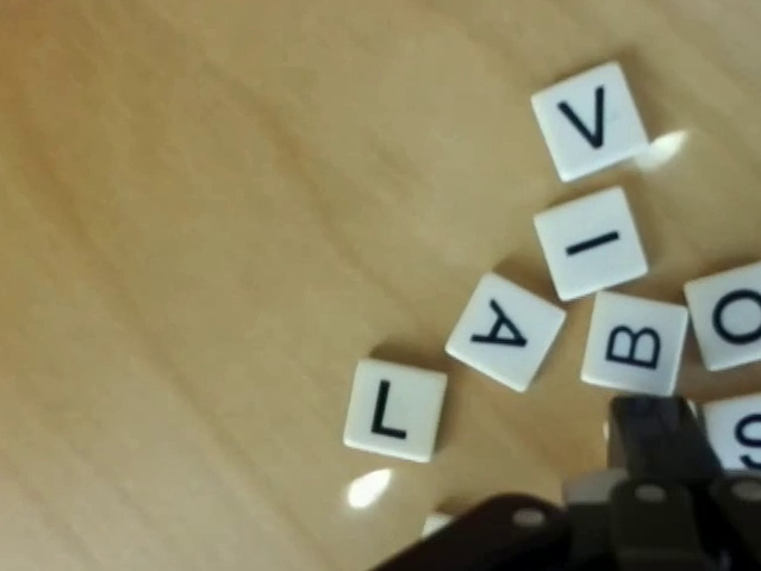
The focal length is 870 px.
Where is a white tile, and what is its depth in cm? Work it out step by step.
Pixel: (584, 109)
Opposite edges: (572, 77), (607, 166)
Size in pixels = √((607 - 572)² + (166 - 77)²) = 96 px
Physical size ≈ 1.9 cm
Distance = focal length · physical size / size in pixels = 870 · 1.9 / 96 = 17.2 cm
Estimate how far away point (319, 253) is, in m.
0.182
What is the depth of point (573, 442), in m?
0.180
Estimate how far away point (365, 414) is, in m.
0.178
